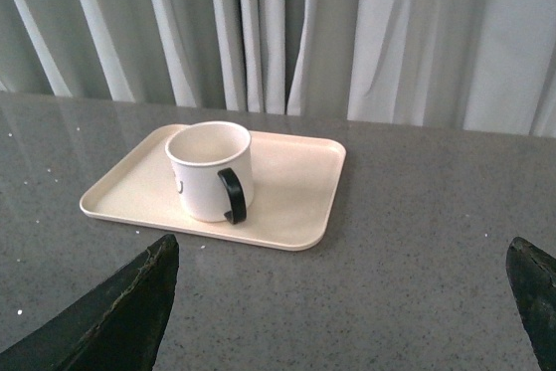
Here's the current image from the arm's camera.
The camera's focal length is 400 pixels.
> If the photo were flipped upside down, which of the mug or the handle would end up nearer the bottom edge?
the mug
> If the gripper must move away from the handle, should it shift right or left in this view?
right
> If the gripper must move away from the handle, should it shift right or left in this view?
right
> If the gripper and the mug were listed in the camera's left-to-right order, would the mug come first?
yes
